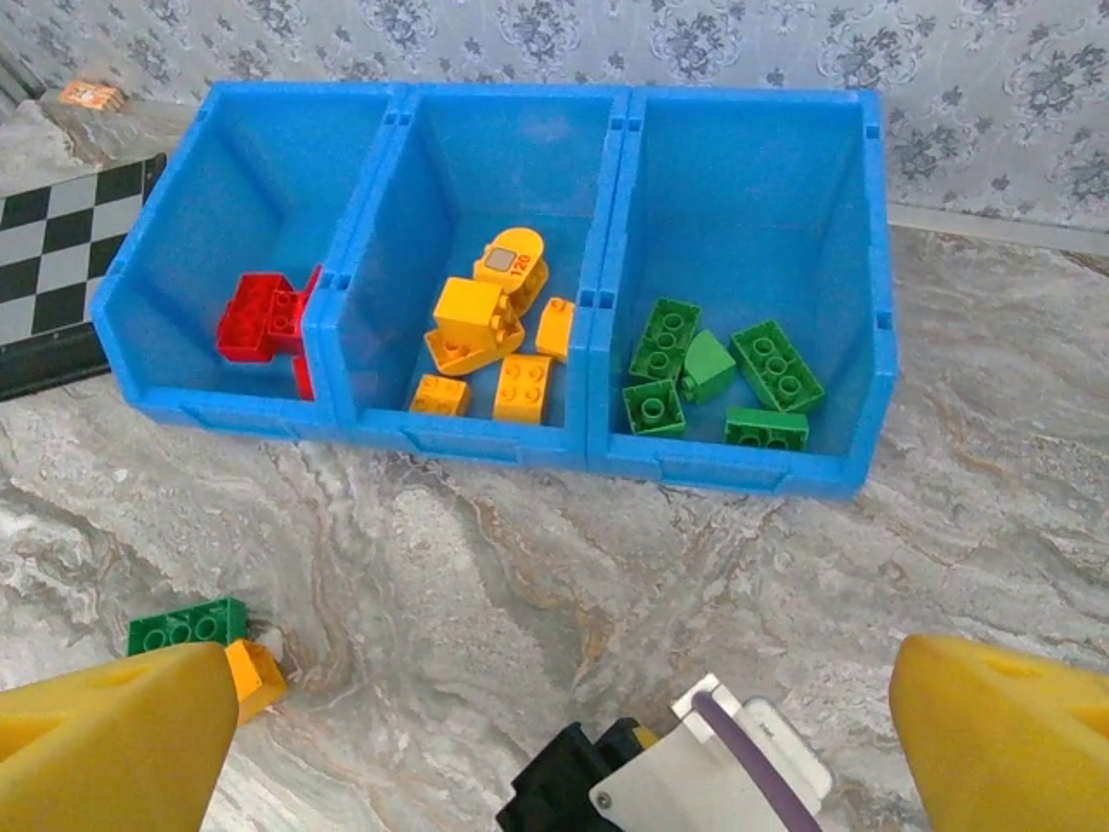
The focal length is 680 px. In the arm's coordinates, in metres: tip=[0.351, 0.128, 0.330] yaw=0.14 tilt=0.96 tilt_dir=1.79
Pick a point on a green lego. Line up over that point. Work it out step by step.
Green lego: pixel (188, 624)
Going straight down, the gripper lands at: (626, 765)
Offset right in the image ≈ -0.258 m
Offset up in the image ≈ 0.078 m
Image right, in the arm's axes = (cos(yaw), sin(yaw)) = (cos(0.14), sin(0.14)) = (0.990, 0.140)
Image up, in the arm's axes = (-sin(yaw), cos(yaw)) = (-0.140, 0.990)
Move = offset right · image right + offset up · image up = -0.258 · (0.990, 0.140) + 0.078 · (-0.140, 0.990) = (-0.266, 0.041) m
Goal = tip + move = (0.351, 0.128) + (-0.266, 0.041) = (0.085, 0.169) m
Length of the move = √((-0.266)² + 0.041²) = 0.269 m
Lined up to begin with (within 0.02 m)? 0.269 ≥ 0.02, so no
